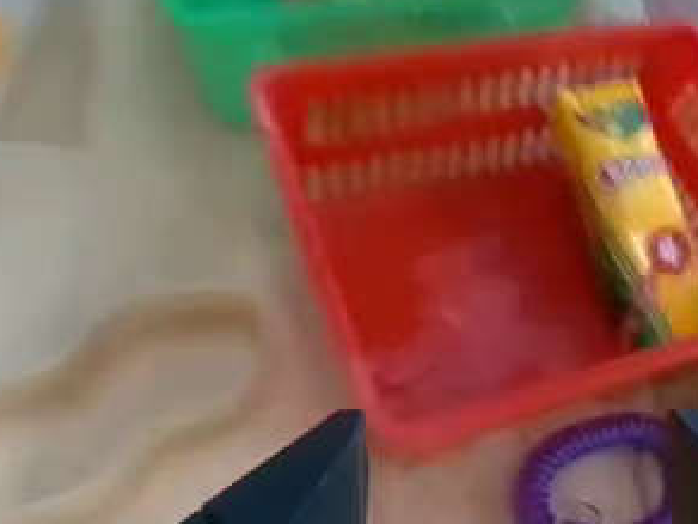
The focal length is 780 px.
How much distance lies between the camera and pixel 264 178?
0.271 m

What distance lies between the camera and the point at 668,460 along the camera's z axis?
0.220 m

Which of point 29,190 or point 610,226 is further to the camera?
point 29,190

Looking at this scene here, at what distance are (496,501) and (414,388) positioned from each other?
0.040m

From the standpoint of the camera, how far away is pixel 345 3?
23.9 centimetres

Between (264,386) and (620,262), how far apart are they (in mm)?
114

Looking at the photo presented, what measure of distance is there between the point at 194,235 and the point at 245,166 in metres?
0.033

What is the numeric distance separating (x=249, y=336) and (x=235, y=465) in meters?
0.040

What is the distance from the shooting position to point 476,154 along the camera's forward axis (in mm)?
264

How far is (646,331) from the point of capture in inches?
8.93

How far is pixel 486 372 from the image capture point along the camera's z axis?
9.20 inches

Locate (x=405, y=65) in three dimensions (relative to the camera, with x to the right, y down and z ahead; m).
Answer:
(0.017, -0.057, 0.228)

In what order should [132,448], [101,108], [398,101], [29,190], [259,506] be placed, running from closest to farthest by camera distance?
[259,506] → [132,448] → [398,101] → [29,190] → [101,108]

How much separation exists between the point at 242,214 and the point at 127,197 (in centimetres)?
3.6

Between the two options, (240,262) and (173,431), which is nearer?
(173,431)

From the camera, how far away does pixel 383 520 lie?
20.9 centimetres

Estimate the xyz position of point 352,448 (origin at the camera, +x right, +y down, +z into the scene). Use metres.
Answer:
(0.001, 0.022, 0.090)

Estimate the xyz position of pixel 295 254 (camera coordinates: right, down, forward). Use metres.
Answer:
(-0.016, -0.002, 0.255)

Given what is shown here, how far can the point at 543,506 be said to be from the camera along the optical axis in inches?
8.15

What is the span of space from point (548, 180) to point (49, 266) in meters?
0.167

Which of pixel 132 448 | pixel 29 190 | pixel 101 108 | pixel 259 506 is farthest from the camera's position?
pixel 101 108

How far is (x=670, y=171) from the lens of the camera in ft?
0.861
